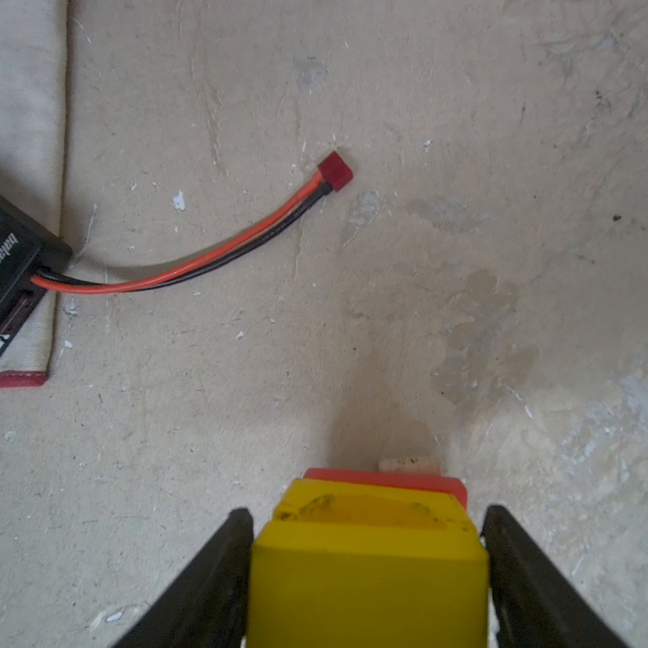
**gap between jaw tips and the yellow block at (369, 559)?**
approx. 1.2cm

